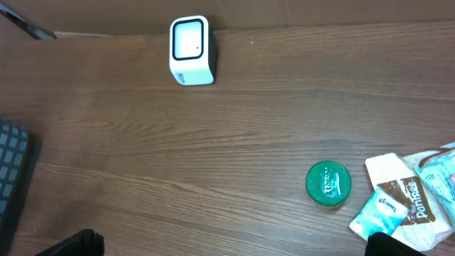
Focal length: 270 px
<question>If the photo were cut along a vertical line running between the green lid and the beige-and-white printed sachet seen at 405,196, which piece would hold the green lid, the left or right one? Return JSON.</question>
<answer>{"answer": "left"}</answer>
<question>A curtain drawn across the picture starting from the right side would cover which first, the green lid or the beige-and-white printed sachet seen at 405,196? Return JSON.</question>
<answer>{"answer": "the beige-and-white printed sachet"}</answer>
